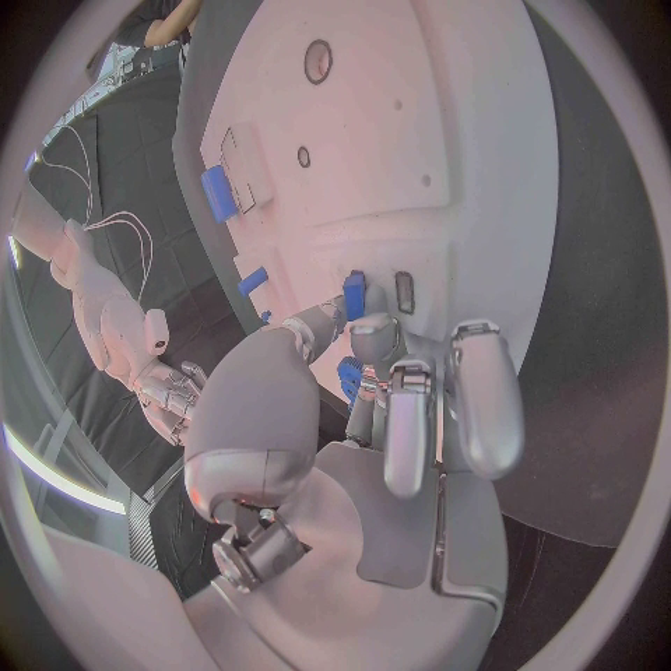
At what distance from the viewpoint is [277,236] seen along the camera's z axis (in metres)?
0.19

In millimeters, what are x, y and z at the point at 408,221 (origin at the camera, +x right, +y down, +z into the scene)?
(39, -51, 92)

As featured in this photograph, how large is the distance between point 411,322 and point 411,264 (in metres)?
0.03

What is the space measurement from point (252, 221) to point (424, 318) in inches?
8.56

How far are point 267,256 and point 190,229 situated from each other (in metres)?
0.98

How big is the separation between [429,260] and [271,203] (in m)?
0.16

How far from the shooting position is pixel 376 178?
0.275 feet

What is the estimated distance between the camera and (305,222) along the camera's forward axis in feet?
0.45

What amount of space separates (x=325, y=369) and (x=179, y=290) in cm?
98.5

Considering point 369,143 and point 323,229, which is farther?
point 323,229

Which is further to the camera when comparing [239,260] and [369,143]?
[239,260]

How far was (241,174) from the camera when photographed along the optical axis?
14.3cm

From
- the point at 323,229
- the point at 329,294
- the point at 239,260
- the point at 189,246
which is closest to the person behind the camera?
the point at 323,229

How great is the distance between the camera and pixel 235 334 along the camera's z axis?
1151 millimetres

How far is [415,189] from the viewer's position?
7.4 centimetres

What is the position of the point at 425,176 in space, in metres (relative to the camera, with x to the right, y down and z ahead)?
(0.039, -0.058, 0.068)

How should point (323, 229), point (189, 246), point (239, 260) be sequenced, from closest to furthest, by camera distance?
point (323, 229)
point (239, 260)
point (189, 246)

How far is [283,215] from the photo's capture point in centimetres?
16.1

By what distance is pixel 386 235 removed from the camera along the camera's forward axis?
0.342 ft

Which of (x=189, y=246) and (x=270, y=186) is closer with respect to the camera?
(x=270, y=186)

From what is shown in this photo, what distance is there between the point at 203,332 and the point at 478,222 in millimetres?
1231

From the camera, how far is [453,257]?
0.09m

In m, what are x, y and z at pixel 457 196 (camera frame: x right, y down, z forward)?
(0.056, -0.053, 0.068)
